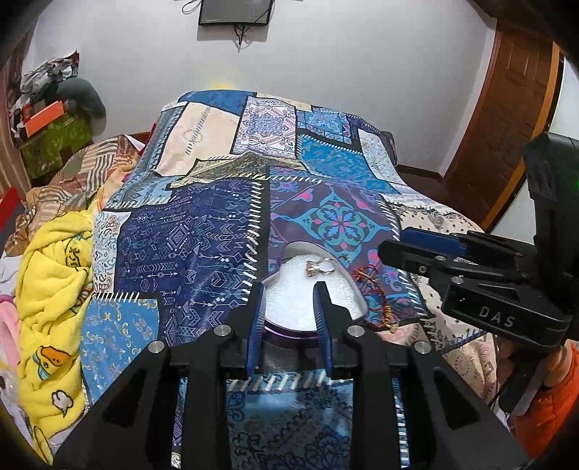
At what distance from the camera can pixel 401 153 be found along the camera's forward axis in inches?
66.97

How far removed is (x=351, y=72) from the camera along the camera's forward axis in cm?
115.2

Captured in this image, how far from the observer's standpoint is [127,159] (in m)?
0.666

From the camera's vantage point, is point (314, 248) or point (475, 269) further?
point (314, 248)

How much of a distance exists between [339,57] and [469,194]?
62.15 inches

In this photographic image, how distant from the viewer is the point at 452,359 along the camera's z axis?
0.571 ft

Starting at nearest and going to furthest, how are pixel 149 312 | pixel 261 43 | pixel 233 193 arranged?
pixel 149 312
pixel 233 193
pixel 261 43

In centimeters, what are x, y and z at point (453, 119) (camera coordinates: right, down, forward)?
(150.1, -105.2, 143.8)

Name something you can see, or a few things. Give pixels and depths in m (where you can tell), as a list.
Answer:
- patchwork cloth (202,232): 0.234 m
- heart-shaped jewelry box (307,296)
- wooden door (507,119)
- yellow towel (54,275)

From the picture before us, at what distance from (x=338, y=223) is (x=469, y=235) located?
168 millimetres

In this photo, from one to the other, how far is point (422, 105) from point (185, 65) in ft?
5.740

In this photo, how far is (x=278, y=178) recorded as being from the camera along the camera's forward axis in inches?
13.14

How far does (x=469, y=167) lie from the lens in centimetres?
147.0

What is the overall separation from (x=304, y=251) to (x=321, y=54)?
140.9 cm

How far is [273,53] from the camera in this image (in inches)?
39.72

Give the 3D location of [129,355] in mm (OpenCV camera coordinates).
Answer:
(-194, 148, 184)

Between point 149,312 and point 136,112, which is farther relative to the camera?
point 136,112

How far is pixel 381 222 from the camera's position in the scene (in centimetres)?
30.3
